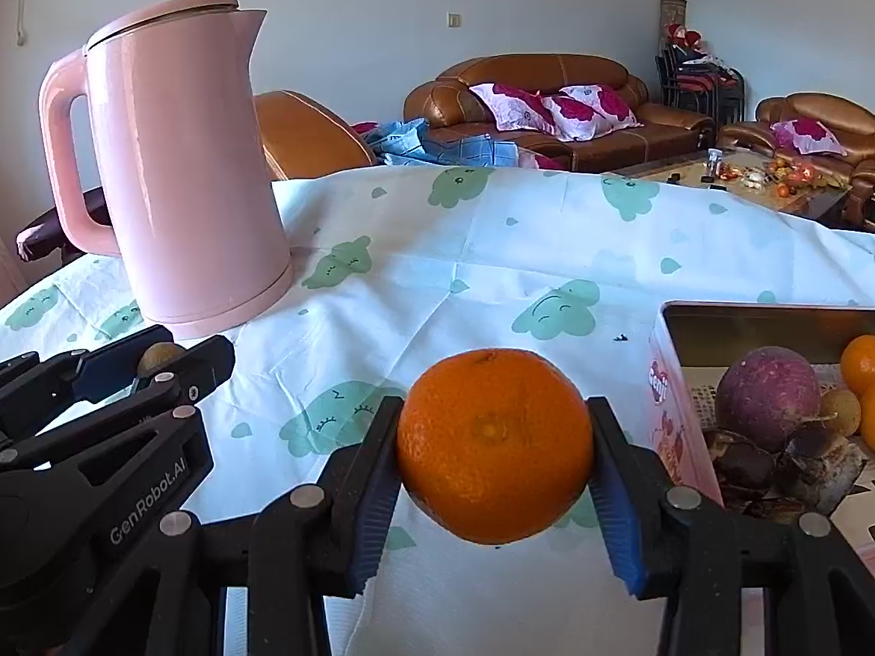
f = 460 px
<question>Compared with the kettle at <180, 178>, does the large orange at <495, 444> need the focus ring turned more toward minimum focus?
(A) no
(B) yes</question>
<answer>(B) yes</answer>
<question>In a left-right flipped copy of this picture, which side would the kettle at <180, 178> be on relative to the purple round fruit at <769, 397>, right or left?
(A) left
(B) right</question>
<answer>(B) right</answer>
<question>For the purple round fruit at <769, 397> to be deleted by the crop, which half of the frame should be trimmed off, left or right?
(A) left
(B) right</question>
<answer>(B) right</answer>
<question>Is the kettle at <180, 178> most distant from the right or left edge of the photo?
(A) left
(B) right</question>
<answer>(B) right</answer>
<question>Imagine walking toward the camera from a point far beyond both objects along its line of sight. Which would you reach second, the kettle at <180, 178> or the large orange at <495, 444>?
(A) the kettle
(B) the large orange</question>
<answer>(B) the large orange</answer>
